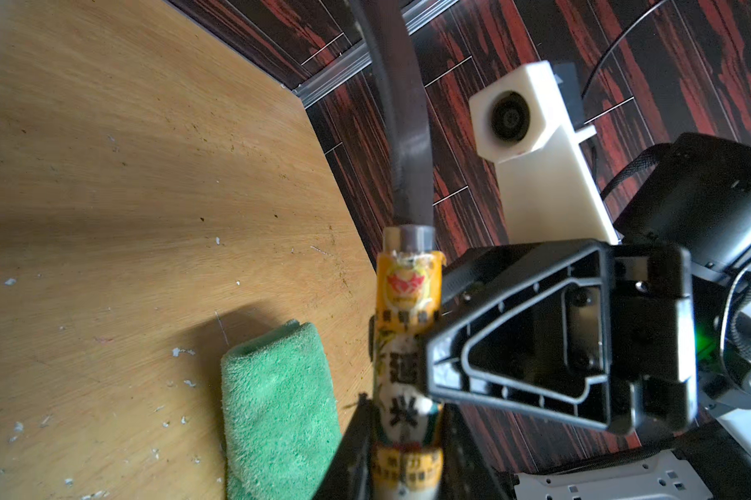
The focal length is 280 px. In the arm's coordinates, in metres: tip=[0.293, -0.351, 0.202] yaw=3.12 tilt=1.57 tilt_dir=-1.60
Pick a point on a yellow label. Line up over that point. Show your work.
Yellow label: pixel (408, 298)
Going straight down, the gripper lands: below the picture
Offset right in the picture: about -0.039 m
Offset up in the picture: about -0.003 m
Picture right, in the arm's axes = (cos(yaw), sin(yaw)) = (cos(3.12), sin(3.12)) = (-1.000, 0.022)
Picture up, in the arm's axes = (-sin(yaw), cos(yaw)) = (-0.022, -1.000)
Move = offset right * picture right + offset up * picture up = -0.039 * (-1.000, 0.022) + (-0.003) * (-0.022, -1.000) = (0.039, 0.002) m
New position = tip + move = (0.293, -0.351) + (0.039, 0.002) = (0.332, -0.349) m
Distance to move = sqrt(0.039^2 + 0.002^2) = 0.039 m
Already lined up (within 0.02 m)? 0.039 >= 0.02, so no
